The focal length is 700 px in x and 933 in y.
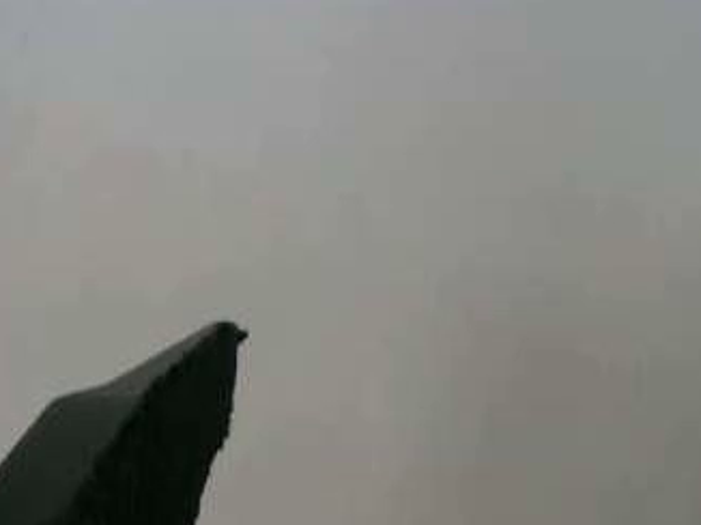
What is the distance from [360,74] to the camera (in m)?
0.460

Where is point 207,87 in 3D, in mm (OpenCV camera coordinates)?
(-90, -84, 483)

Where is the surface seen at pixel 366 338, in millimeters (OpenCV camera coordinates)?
(13, 40, 482)

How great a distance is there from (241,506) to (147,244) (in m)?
0.155

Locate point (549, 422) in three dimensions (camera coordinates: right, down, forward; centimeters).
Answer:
(13.8, 8.3, 46.3)

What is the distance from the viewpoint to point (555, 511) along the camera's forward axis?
0.470m

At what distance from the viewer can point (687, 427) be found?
17.44 inches

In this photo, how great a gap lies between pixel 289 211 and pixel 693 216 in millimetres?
266

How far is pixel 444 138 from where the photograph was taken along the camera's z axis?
454mm

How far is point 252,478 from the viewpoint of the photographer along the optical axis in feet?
1.688

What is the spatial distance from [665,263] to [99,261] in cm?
38.6

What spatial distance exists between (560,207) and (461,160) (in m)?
0.068

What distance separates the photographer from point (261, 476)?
51.3 cm

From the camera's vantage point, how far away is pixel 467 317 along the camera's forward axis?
0.465 m

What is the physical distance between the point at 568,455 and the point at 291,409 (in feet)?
0.646

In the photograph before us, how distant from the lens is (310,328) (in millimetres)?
490

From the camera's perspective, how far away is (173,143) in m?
0.493

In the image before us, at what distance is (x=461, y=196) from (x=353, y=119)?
0.079 m
